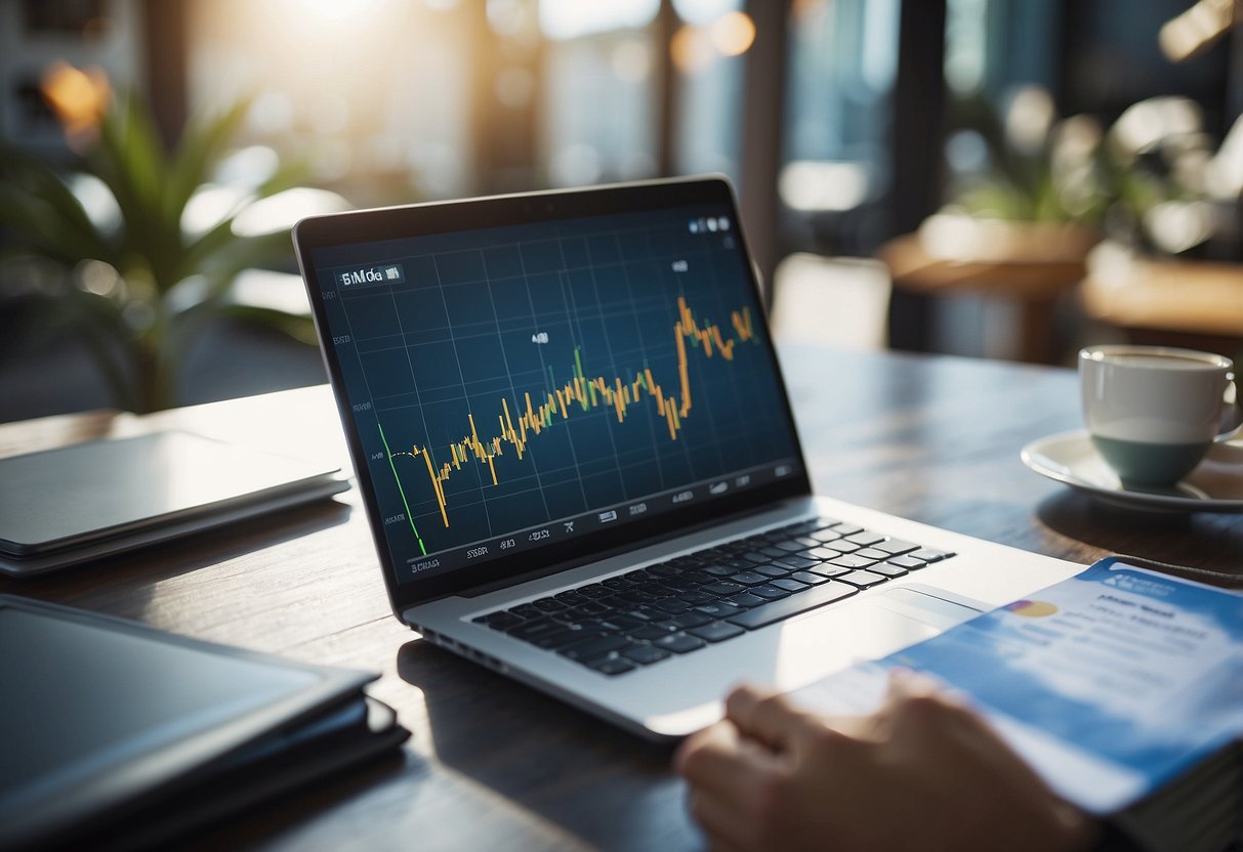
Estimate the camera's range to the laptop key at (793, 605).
86.8 cm from the camera.

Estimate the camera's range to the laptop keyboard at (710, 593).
88.6 cm from the camera.

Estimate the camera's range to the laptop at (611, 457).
99.1 cm from the camera.

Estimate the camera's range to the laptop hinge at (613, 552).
96.5 cm from the camera.

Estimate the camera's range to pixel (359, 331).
91.4 cm from the camera.

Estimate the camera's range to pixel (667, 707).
76.3 cm from the camera.

